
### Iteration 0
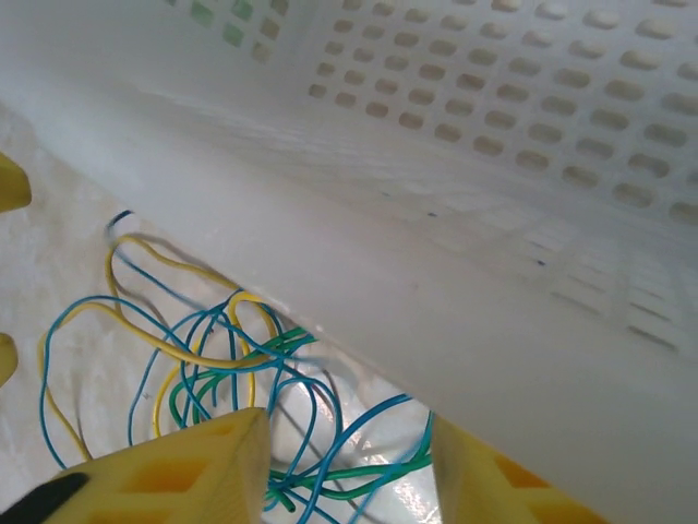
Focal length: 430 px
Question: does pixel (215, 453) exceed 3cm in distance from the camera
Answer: yes

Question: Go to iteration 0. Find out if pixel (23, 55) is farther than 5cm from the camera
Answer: yes

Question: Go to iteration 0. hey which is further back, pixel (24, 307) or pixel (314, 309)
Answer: pixel (24, 307)


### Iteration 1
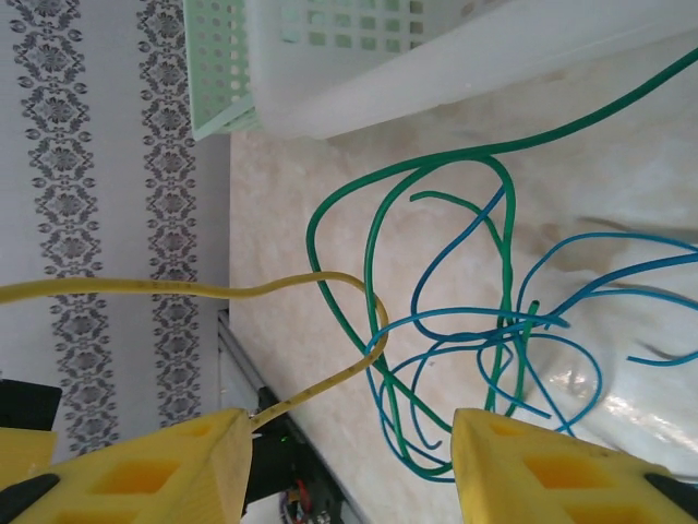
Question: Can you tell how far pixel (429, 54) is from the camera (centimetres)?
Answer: 11.0cm

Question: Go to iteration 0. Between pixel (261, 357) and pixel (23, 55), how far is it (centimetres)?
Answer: 12.8cm

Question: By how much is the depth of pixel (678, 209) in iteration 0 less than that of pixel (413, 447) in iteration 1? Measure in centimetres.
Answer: 17.4cm

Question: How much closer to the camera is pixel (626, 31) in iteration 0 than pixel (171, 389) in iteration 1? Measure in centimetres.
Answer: 59.3cm

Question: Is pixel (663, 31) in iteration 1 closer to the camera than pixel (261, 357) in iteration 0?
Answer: yes

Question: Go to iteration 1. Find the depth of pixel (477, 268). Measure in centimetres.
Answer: 23.9cm

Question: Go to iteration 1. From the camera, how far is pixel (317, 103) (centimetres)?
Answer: 16.2cm

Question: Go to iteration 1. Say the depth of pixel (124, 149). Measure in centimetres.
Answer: 58.3cm

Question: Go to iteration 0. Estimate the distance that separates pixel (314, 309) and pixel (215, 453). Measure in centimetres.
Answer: 3.2cm

